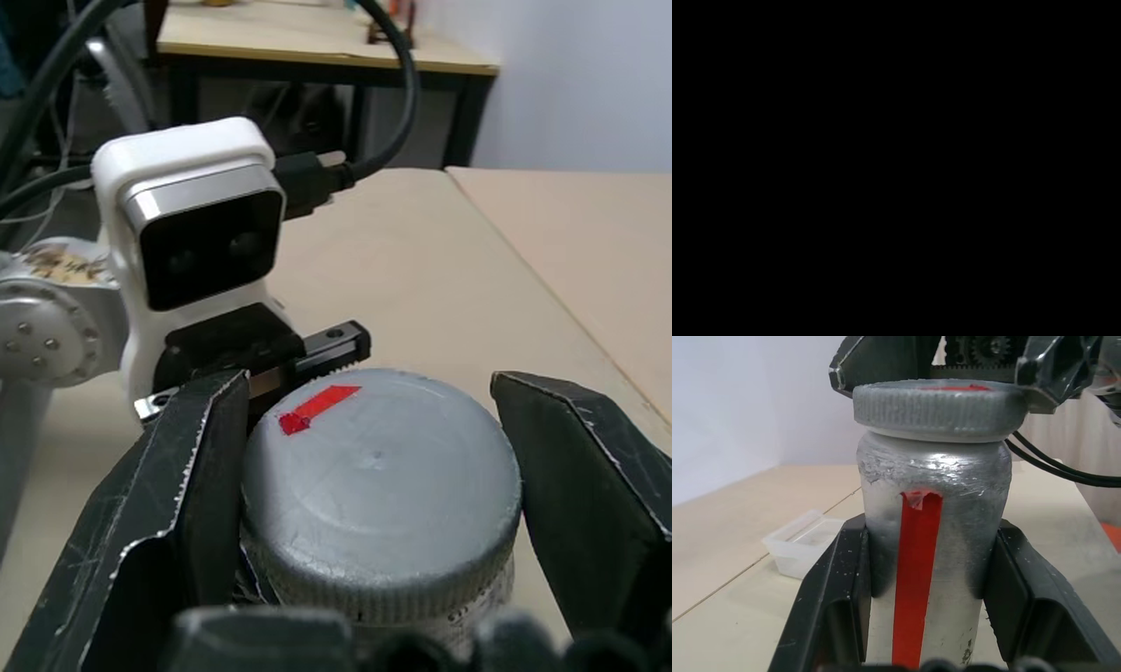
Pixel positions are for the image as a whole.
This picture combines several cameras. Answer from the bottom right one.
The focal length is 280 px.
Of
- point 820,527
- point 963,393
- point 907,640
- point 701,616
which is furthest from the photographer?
point 820,527

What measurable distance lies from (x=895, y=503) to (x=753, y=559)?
32.7 cm

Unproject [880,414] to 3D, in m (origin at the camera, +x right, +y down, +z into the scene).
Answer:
(-0.004, -0.021, 0.063)

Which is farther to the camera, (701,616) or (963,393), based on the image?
(701,616)

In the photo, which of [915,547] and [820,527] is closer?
[915,547]

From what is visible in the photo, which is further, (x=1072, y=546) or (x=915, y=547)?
(x=1072, y=546)

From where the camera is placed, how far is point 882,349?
78mm

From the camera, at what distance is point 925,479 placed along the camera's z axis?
0.062m

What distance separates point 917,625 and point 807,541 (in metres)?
0.292

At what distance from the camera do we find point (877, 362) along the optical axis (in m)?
0.078

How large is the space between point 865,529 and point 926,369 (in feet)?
0.231

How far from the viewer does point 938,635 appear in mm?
82

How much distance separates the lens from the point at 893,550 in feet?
0.243

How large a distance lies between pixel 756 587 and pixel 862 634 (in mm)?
265

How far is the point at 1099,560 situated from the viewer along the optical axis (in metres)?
0.259

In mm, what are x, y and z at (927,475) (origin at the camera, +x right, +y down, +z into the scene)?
(7, -7, 62)

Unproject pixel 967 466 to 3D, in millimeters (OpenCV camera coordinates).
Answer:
(16, -8, 62)

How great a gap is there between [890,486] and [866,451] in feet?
0.038

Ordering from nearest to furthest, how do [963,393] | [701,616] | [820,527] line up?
[963,393] < [701,616] < [820,527]

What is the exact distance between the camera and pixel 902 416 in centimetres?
6.0

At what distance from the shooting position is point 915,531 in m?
0.066

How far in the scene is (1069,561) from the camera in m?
0.264

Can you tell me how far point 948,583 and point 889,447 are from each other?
39 millimetres
